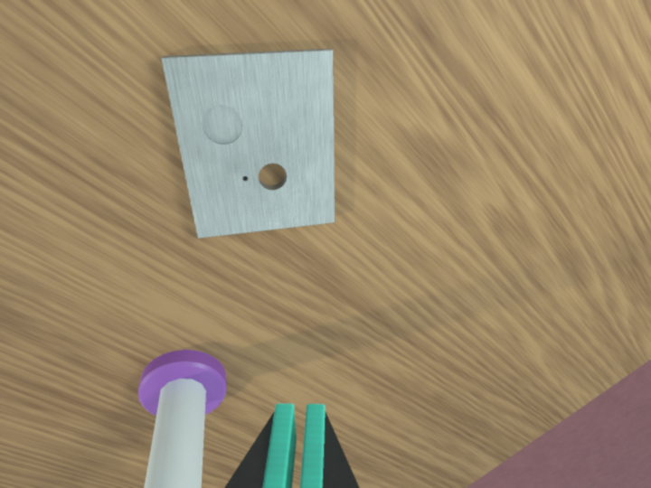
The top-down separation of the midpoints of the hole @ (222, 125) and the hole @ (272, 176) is 5.8 centimeters.
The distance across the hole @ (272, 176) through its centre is 2.4 centimeters.
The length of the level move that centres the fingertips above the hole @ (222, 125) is 2.5 centimeters.
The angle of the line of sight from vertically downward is 33 degrees.
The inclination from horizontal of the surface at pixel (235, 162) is 0 degrees.
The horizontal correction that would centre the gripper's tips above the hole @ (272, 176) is 3.5 centimeters.
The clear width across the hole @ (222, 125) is 3.1 centimeters.
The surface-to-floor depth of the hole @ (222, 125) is 0.3 centimeters.
